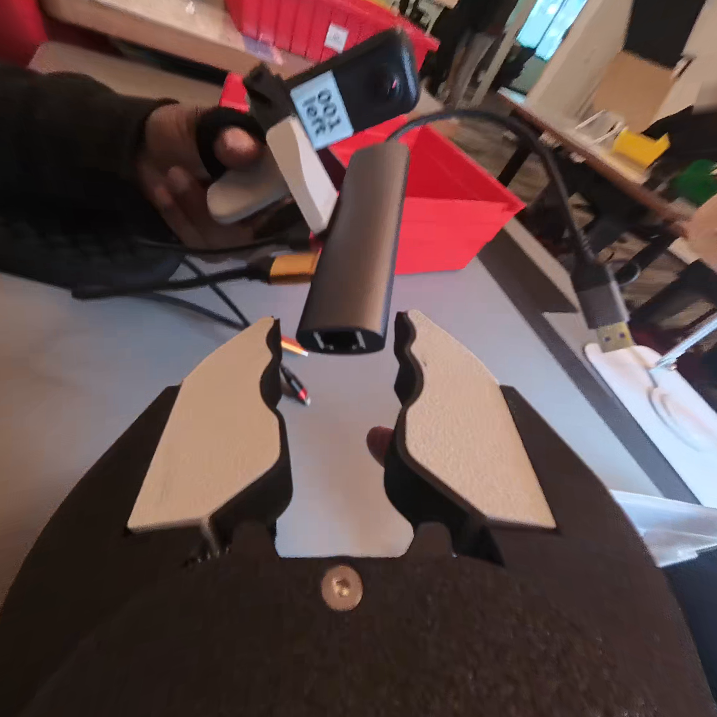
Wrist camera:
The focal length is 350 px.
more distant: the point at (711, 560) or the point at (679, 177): The point at (679, 177).
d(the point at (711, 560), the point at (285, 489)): 11.1 inches.
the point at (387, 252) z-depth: 4.9 inches.
